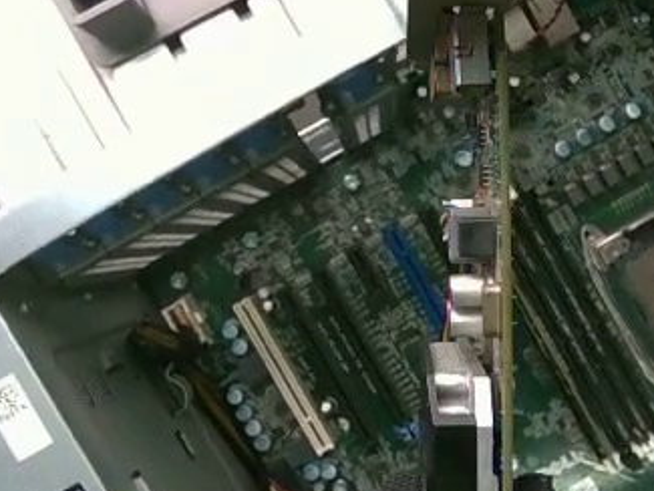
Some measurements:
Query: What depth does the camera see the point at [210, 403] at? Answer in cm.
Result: 39.6 cm
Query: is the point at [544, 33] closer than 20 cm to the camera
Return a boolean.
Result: False
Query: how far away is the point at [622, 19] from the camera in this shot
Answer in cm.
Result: 39.2 cm
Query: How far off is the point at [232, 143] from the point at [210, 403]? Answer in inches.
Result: 6.2 in
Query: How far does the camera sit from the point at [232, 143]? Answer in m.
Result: 0.291 m
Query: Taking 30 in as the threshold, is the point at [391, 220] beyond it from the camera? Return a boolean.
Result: False
